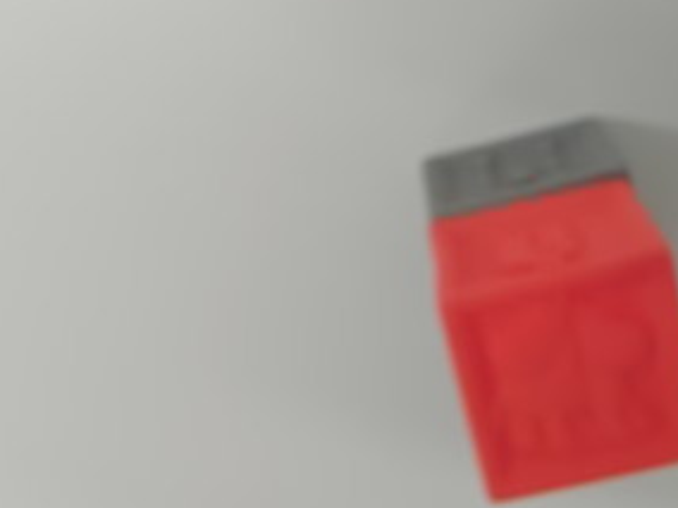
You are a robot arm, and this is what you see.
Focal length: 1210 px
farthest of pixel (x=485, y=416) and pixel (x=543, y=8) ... pixel (x=543, y=8)
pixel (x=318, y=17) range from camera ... 36.0 cm
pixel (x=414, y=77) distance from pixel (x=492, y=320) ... 11.3 cm
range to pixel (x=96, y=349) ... 40.0 cm
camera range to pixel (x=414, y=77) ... 36.5 cm
